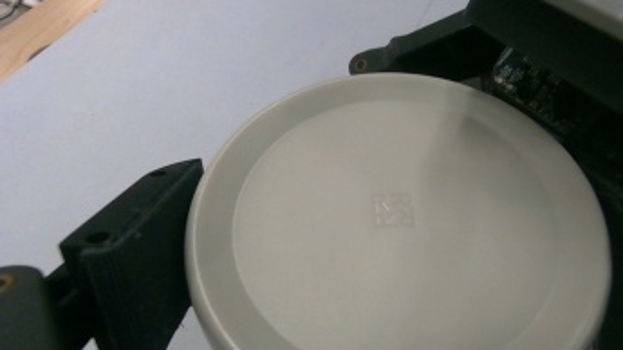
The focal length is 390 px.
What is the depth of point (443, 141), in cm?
8.4
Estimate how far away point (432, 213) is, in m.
0.076
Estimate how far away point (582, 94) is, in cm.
9.8
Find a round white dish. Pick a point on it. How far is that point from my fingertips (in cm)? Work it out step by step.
Where the fingertips would meet: pixel (378, 199), depth ≈ 10.8 cm
Round white dish: pixel (398, 248), depth ≈ 7.2 cm
Ahead = object depth − fingertip depth = 7.2 − 10.8 = -3.6 cm
Right of the fingertips ≈ 0.2 cm
Down from the fingertips ≈ 1.0 cm
Straight-line distance = √(ahead² + right² + down²) = √((-3.6)² + 0.2² + 1.0²) = 3.7 cm
